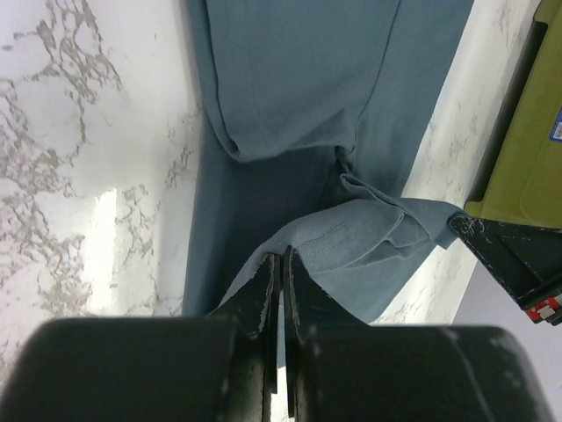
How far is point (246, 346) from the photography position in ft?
0.139

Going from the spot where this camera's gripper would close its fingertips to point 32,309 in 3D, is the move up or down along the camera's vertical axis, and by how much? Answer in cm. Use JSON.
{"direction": "down", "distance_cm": 2.8}

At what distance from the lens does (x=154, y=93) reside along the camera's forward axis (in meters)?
0.166

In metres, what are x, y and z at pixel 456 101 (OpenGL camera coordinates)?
(0.185, 0.120, -0.370)

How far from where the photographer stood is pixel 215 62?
17.1 cm

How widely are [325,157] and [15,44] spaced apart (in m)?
0.174

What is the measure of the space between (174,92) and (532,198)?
0.448 meters

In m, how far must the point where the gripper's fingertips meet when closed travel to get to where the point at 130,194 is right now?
0.087

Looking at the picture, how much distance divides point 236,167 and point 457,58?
0.273 meters

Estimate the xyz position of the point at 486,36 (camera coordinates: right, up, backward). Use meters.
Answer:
(0.214, 0.188, -0.364)

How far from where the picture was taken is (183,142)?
0.184 metres

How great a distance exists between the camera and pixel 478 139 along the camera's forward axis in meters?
0.445

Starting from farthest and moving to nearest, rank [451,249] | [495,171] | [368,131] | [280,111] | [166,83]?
[451,249]
[495,171]
[368,131]
[280,111]
[166,83]

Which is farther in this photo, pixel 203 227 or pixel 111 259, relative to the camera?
pixel 203 227

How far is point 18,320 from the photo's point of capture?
0.530 feet

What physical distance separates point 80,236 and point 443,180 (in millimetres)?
392

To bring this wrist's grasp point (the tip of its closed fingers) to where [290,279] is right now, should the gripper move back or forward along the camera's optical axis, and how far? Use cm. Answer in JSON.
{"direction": "back", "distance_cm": 4.6}

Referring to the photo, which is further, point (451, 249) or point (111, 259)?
point (451, 249)

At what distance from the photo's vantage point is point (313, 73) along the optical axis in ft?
0.696

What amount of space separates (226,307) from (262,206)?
143mm

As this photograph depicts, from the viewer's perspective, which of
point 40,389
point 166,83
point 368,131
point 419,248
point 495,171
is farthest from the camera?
point 495,171

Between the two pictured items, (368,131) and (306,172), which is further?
(368,131)

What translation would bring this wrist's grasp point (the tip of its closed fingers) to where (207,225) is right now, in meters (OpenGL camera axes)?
(-0.045, 0.011, -0.055)

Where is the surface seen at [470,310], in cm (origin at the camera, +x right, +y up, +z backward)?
(39.1, -20.8, -72.4)

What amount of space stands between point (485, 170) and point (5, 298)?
54.0 centimetres

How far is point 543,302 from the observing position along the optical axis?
0.788 feet

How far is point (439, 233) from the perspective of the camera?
292 mm
